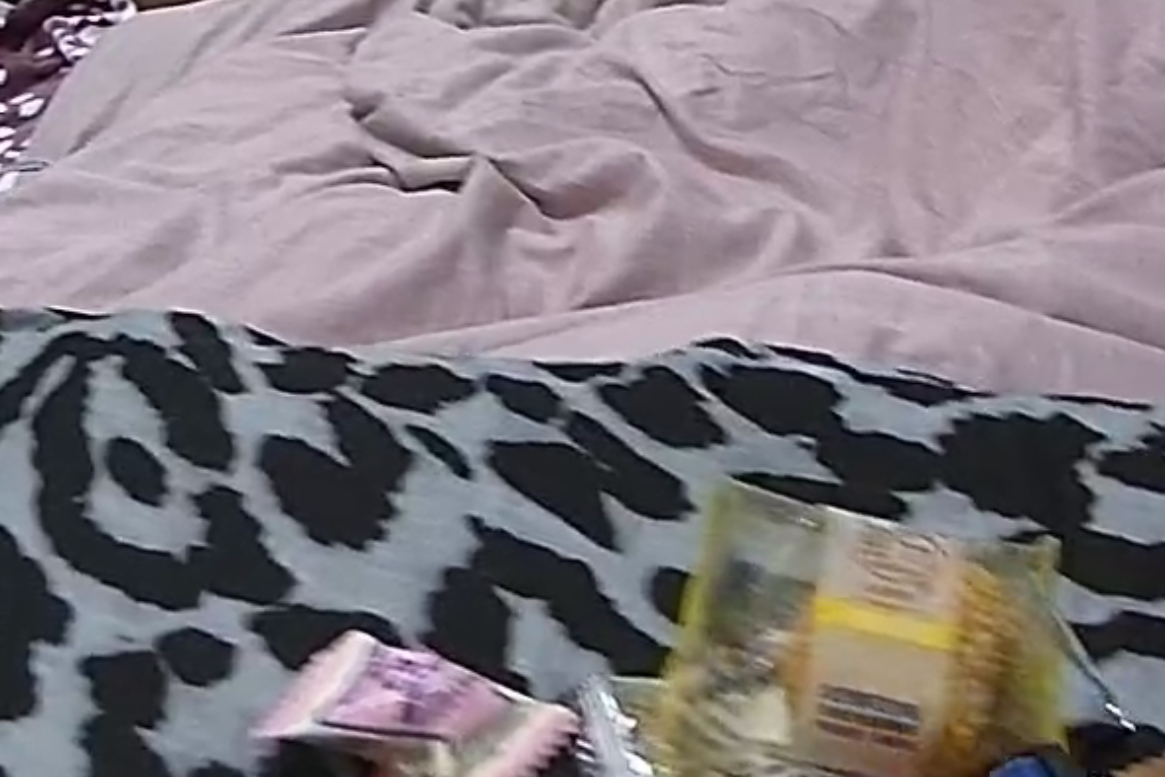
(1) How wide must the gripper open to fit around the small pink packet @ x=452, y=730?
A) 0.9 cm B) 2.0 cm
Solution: B
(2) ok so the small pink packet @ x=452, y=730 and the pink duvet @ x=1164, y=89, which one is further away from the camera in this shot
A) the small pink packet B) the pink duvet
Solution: B
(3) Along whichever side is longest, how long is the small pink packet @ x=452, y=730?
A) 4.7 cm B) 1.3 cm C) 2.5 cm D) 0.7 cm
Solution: A
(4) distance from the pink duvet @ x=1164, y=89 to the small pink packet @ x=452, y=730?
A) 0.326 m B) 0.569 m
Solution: B
